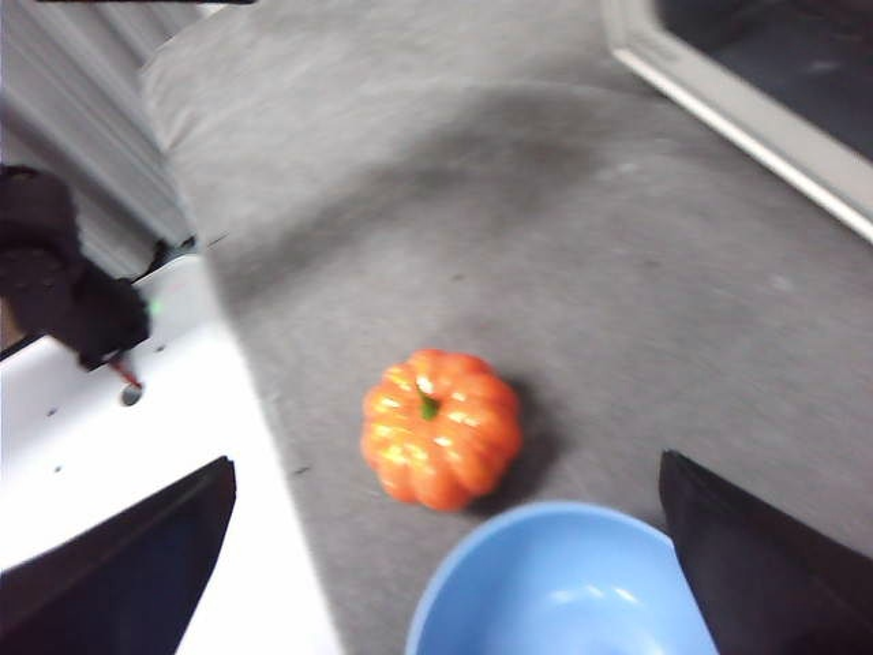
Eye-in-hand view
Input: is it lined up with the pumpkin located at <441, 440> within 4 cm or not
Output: no
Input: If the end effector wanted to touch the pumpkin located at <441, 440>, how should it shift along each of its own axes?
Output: 0.4 cm left; 8.9 cm down; 15.6 cm forward
